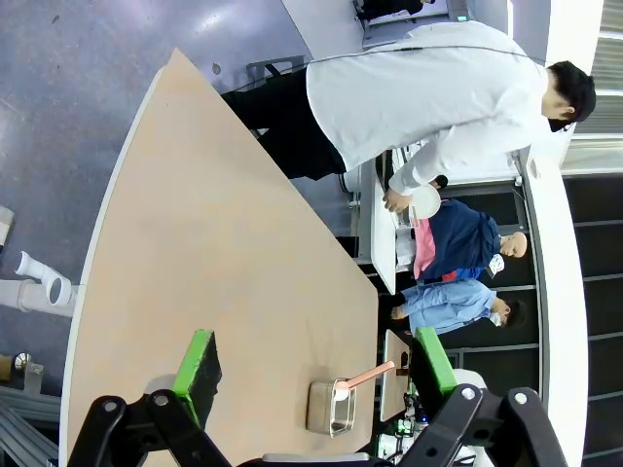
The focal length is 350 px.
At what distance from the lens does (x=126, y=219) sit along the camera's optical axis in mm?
308

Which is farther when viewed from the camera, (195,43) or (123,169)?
(195,43)

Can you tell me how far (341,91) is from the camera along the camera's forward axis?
2.945 ft

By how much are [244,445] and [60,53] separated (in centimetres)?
133.8

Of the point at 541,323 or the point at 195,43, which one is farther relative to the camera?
the point at 541,323

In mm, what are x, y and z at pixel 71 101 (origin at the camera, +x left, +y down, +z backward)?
(851, -488, -989)

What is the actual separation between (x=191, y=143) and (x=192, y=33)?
1660 mm

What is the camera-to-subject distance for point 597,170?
4073 millimetres

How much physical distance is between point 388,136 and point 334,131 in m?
0.153

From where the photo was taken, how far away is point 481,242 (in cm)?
217.6

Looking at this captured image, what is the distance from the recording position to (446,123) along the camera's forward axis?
882mm

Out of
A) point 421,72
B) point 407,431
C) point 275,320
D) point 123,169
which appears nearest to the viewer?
point 123,169

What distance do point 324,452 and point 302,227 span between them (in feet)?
1.726

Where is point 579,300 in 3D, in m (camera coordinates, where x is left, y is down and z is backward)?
(-3.499, 0.801, -3.608)

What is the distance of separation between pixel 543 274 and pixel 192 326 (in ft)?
16.072

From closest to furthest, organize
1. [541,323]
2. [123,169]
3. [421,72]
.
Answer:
1. [123,169]
2. [421,72]
3. [541,323]

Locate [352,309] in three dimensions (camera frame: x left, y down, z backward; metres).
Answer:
(-0.121, 0.204, -0.993)

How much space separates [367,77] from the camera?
0.864 meters

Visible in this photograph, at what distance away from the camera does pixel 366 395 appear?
43.51 inches

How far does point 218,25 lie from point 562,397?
500.4 centimetres

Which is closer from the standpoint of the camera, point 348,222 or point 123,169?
point 123,169

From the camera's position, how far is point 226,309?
1.483 ft

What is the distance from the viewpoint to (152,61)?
136.9cm
